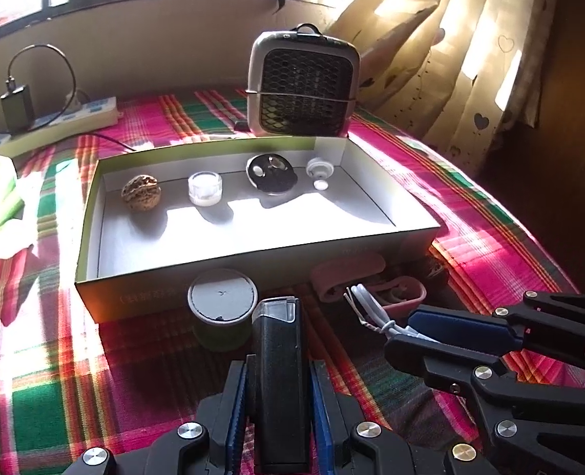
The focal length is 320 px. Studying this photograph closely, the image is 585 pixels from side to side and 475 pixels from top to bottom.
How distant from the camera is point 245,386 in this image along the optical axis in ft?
0.311

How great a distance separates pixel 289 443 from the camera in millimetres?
83

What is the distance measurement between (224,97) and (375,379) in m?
0.487

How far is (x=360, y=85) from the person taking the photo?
59.8 cm

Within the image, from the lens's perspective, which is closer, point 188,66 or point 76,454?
point 76,454

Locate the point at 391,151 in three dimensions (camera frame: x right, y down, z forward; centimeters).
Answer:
(13.4, -12.1, 40.7)

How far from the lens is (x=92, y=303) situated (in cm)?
13.9

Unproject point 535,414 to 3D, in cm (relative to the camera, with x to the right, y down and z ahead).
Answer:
(8.5, 5.5, 7.1)

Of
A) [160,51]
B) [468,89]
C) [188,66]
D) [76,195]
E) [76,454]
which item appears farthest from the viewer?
[468,89]

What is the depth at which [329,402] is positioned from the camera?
0.277 feet

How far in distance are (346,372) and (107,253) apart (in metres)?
0.173

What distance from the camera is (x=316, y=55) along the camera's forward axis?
0.287 meters

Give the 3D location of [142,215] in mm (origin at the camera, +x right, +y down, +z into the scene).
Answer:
(-116, -20, 226)

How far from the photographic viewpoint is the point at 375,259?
0.637 feet

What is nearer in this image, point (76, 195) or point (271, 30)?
point (76, 195)

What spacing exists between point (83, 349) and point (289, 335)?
0.398 feet

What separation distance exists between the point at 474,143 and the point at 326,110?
707 mm

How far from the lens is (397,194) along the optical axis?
25.7cm

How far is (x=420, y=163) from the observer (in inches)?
15.65

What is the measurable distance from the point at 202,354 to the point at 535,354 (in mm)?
245

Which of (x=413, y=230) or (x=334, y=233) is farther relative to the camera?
(x=334, y=233)

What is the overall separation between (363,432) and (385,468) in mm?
14

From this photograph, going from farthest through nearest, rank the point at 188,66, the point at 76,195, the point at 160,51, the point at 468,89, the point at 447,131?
the point at 447,131
the point at 468,89
the point at 188,66
the point at 160,51
the point at 76,195
